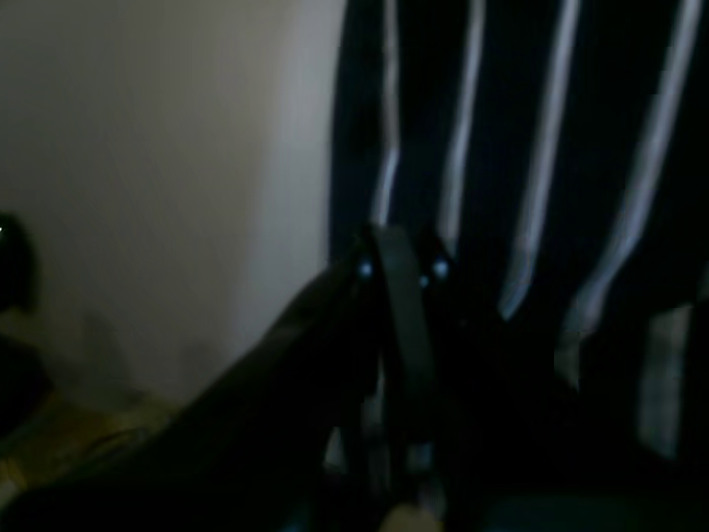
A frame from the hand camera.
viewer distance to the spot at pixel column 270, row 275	7.9 in
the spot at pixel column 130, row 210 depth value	10.1 in
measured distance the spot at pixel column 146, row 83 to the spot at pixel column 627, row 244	9.3 in
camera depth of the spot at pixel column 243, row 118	7.3 in
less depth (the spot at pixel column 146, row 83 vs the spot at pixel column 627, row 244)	the spot at pixel column 627, row 244
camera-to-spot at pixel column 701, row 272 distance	3.8 in
